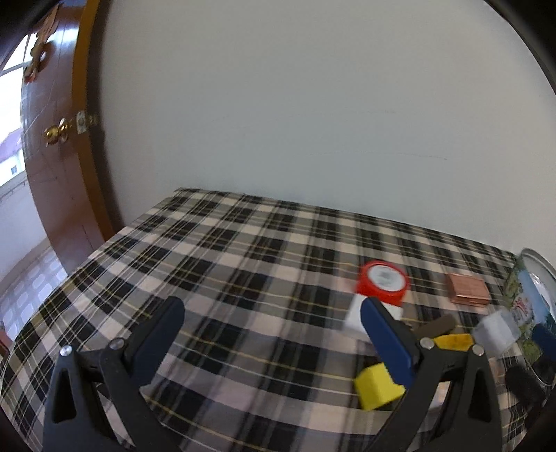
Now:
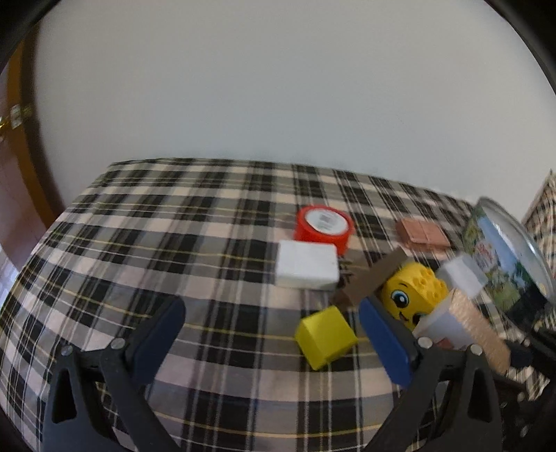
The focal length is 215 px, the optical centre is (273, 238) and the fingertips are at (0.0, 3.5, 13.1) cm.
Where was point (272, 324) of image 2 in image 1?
[330, 366]
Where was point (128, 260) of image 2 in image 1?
[197, 288]
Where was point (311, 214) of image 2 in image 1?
[372, 270]
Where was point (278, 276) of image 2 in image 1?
[340, 323]
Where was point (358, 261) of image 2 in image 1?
[409, 315]
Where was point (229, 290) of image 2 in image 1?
[294, 330]
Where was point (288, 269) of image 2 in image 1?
[351, 318]
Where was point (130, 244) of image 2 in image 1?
[200, 273]
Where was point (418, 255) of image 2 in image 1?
[462, 310]
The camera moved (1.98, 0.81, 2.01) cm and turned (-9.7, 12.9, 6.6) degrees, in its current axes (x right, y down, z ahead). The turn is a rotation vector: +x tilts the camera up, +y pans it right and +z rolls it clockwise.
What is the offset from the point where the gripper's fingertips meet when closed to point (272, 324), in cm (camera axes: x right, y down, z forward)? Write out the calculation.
Same point in image 1: (330, 366)
Lens distortion: too large to triangulate
Depth ≈ 14.2 cm
Right of the camera ≈ -0.1 cm
Down from the camera ≈ 6.0 cm
Offset = (right, down, depth) - fingertips = (-0.1, 6.0, 14.2) - (0.0, 3.5, 13.1) = (-0.1, 2.5, 1.1) cm
Between the fingers? no
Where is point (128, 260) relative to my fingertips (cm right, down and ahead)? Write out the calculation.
Same point in image 1: (197, 288)
Lens distortion: too large to triangulate
Depth ≈ 16.8 cm
Right of the camera ≈ -13.6 cm
Down from the camera ≈ 2.0 cm
Offset = (right, down, depth) - fingertips = (-13.6, 2.0, 16.8) - (0.0, 3.5, 13.1) = (-13.6, -1.5, 3.7) cm
Between the fingers? no
